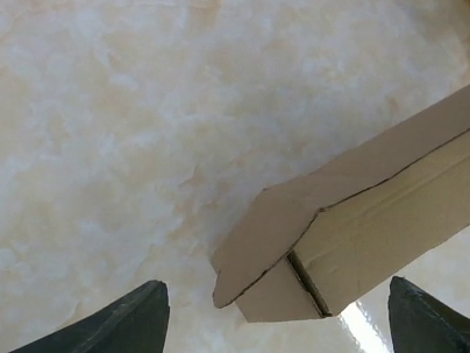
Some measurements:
For the fingers to line up with the cardboard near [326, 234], the hand should shift 22 mm right.
The forward distance from the fingertips along the gripper's axis to the cardboard is 48 mm.
